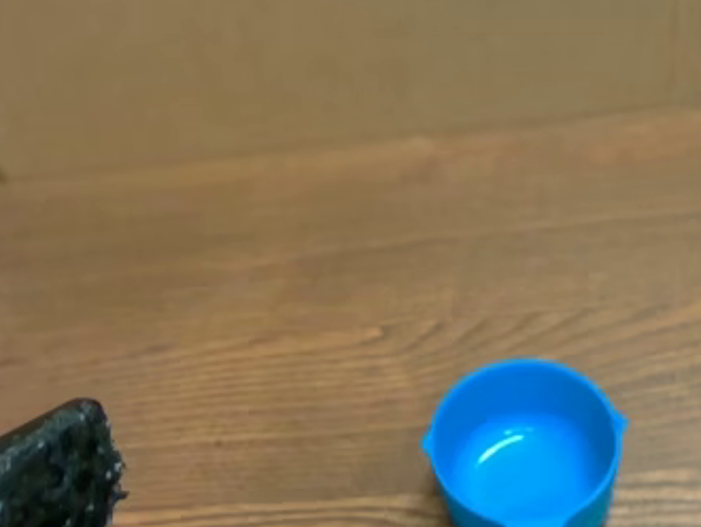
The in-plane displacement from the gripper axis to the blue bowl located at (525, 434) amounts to 0.037 meters to the right and 0.199 meters down.
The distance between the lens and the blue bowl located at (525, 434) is 0.360 meters.
